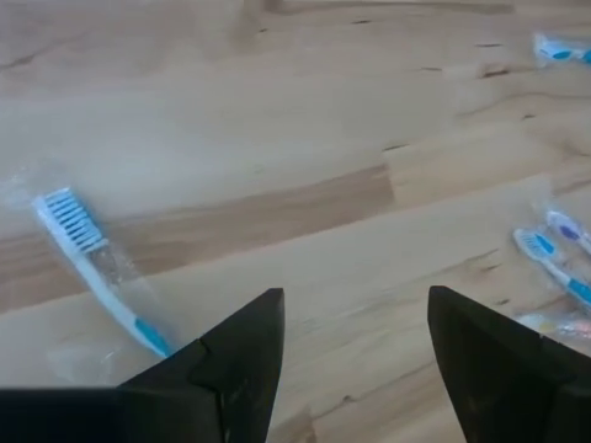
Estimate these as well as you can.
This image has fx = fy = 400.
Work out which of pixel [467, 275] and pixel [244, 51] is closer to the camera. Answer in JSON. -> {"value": "pixel [244, 51]"}
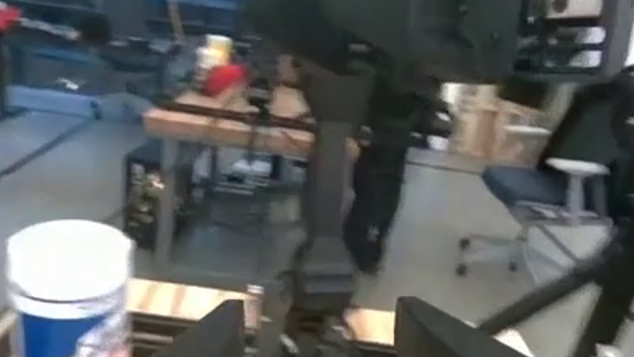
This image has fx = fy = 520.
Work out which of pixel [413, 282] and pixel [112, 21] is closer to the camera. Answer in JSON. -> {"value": "pixel [413, 282]"}
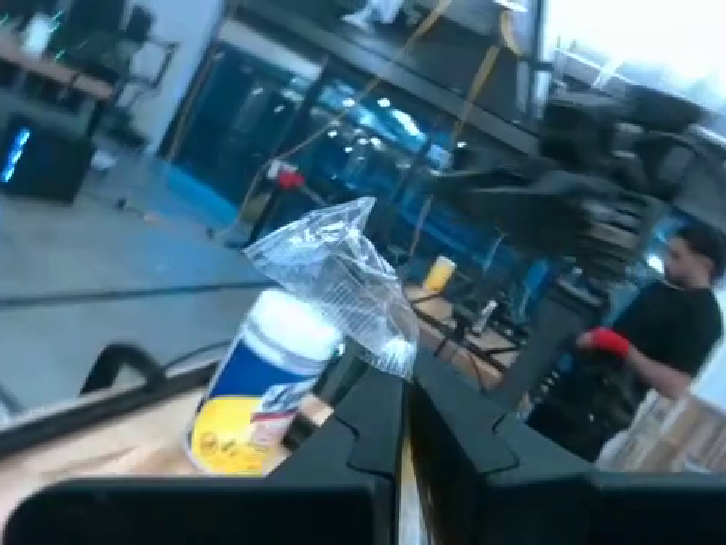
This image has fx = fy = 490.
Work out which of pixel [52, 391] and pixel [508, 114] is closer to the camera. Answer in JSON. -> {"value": "pixel [52, 391]"}
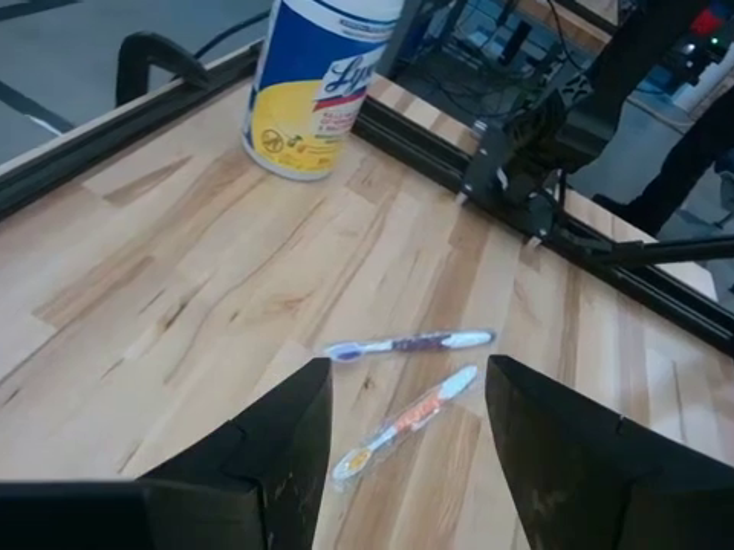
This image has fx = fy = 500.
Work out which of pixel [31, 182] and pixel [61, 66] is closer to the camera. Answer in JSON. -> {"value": "pixel [31, 182]"}
